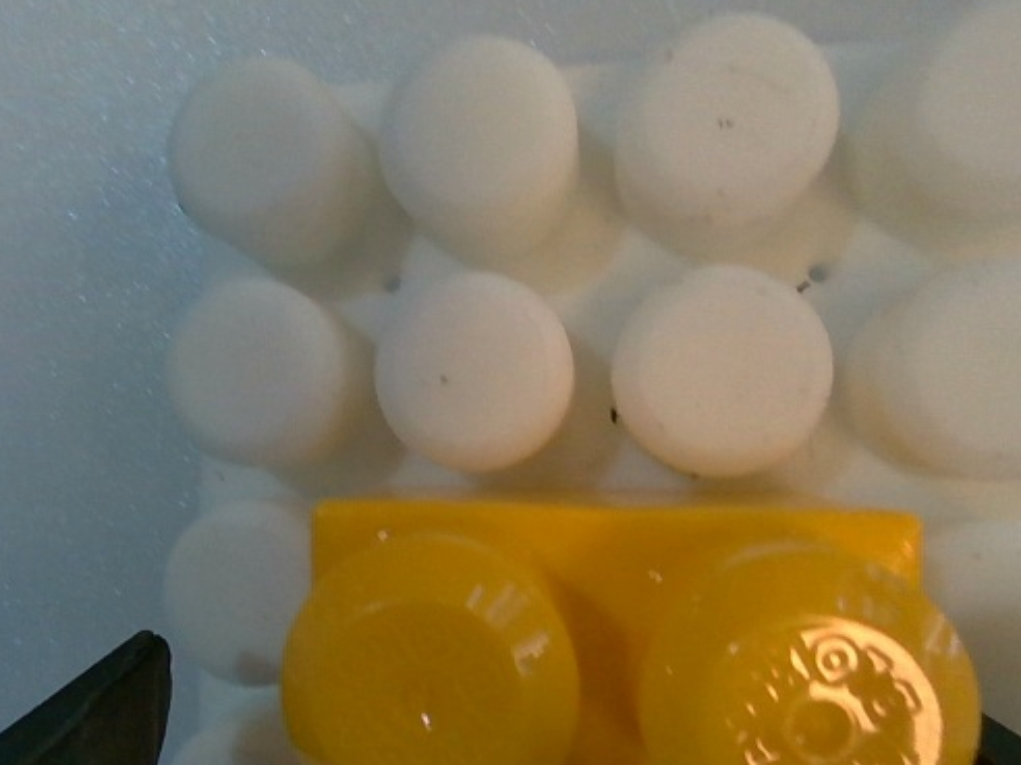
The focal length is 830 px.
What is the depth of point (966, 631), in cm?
9.5
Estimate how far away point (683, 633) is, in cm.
6.9
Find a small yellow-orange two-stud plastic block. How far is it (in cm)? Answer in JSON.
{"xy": [748, 666], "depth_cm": 6.5}
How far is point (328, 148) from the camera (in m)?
0.111
